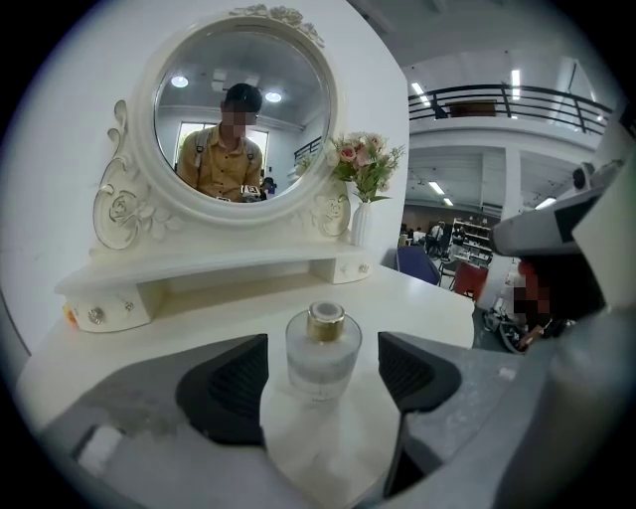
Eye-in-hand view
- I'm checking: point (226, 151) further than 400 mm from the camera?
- yes
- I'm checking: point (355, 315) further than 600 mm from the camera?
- no
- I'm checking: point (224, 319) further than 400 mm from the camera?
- no
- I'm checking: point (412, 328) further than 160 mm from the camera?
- yes
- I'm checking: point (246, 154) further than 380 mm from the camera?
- yes
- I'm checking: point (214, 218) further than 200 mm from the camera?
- yes
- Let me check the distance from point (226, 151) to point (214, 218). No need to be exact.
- roughly 784 mm
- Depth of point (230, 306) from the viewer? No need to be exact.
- It's about 250 mm away.
